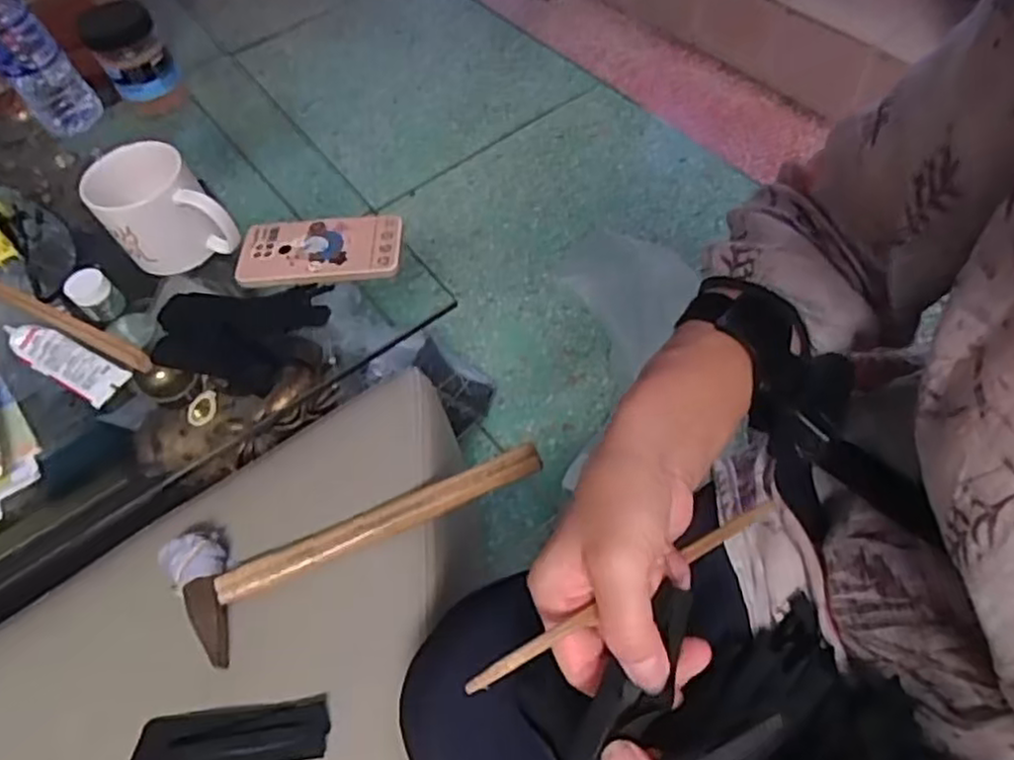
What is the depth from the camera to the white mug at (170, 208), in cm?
65.3
